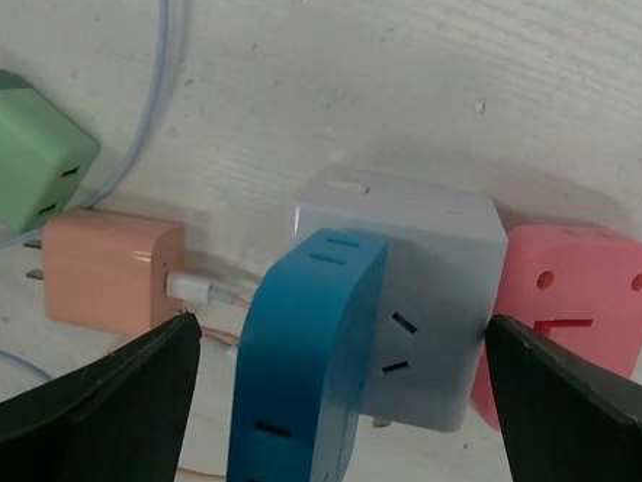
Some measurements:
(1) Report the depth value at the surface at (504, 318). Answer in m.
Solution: 0.14 meters.
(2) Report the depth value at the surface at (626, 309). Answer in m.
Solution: 0.17 meters.
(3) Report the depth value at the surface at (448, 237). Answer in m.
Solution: 0.14 meters.
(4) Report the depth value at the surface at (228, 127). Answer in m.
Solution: 0.21 meters.
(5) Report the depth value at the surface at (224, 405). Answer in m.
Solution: 0.24 meters.
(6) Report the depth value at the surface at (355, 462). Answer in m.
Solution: 0.24 meters.
